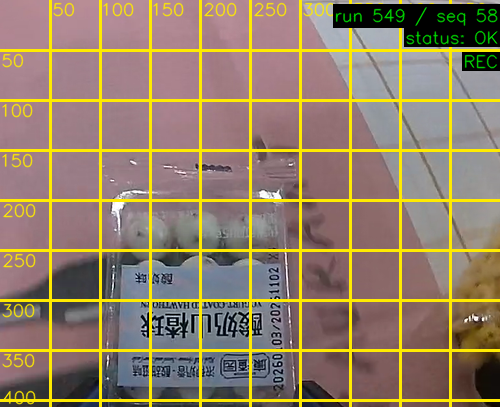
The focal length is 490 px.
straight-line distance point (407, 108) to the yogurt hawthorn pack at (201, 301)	15 centimeters
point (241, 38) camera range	23 centimeters
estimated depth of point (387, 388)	17 centimeters
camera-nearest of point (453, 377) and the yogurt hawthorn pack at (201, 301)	The yogurt hawthorn pack at (201, 301)
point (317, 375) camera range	17 centimeters
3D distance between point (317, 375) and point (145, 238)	8 centimeters
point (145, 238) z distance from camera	16 centimeters
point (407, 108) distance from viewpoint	23 centimeters
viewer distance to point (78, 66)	21 centimeters
